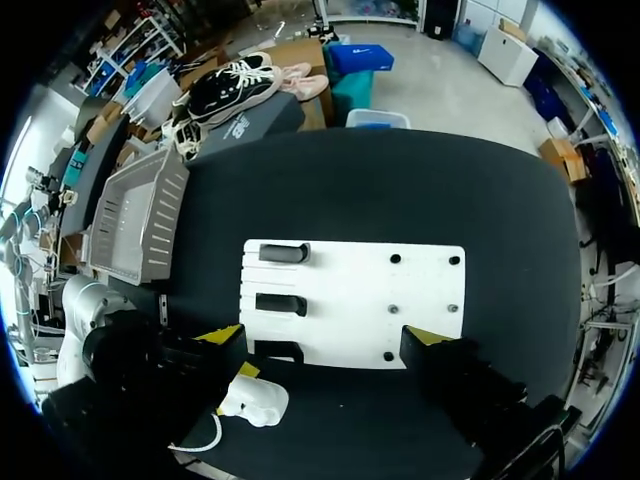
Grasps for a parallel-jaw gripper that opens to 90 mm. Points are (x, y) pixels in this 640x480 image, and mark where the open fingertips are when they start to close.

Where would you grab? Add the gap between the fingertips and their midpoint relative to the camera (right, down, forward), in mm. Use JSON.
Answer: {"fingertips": [[288, 271], [289, 239]], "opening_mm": 41, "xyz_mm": [-44, 5, 261]}

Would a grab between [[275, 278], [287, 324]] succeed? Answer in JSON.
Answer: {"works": true}

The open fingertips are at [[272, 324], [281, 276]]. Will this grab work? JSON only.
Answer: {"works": true}

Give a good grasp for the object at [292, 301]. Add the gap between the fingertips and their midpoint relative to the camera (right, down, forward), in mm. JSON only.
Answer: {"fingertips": [[284, 319], [286, 285]], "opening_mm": 43, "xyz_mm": [-48, 63, 252]}

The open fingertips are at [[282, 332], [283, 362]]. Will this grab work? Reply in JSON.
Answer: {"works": true}

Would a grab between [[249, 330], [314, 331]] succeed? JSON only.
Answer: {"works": false, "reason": "slips"}

